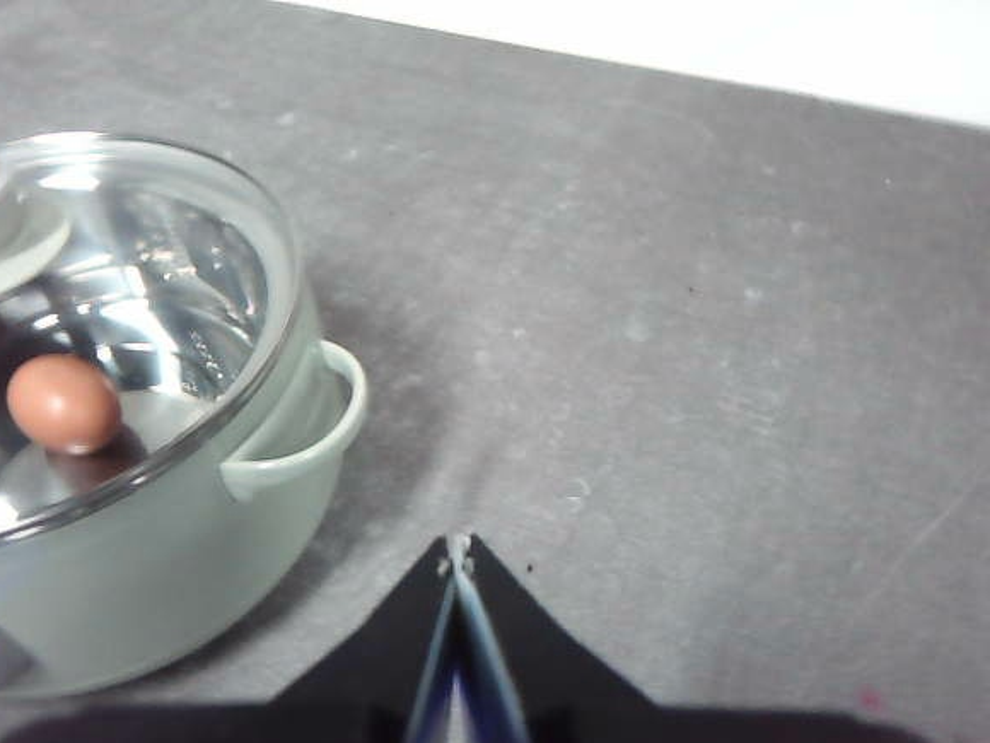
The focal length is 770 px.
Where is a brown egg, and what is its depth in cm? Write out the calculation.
Location: (62, 400)
Opposite edges: (64, 354), (64, 451)
Apparent size = 451 − 354 = 97 px
Physical size ≈ 4.6 cm
Depth = focal length × physical size / apparent size = 770 × 4.6 / 97 = 36.5 cm
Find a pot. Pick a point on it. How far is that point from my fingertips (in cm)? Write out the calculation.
Where the fingertips would meet: pixel (456, 556), depth ≈ 13.4 cm
Pot: pixel (62, 573), depth ≈ 26.7 cm
Forward = object depth − fingertip depth = 26.7 − 13.4 = 13.3 cm
Right of the fingertips ≈ -13.6 cm
Down from the fingertips ≈ 3.1 cm
Distance = √(forward² + right² + down²) = √(13.3² + (-13.6)² + 3.1²) = 19.3 cm
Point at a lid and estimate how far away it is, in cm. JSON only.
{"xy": [139, 257], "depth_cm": 40.3}
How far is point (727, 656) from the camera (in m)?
0.35
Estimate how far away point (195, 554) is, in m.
0.30
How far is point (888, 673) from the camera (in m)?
0.35
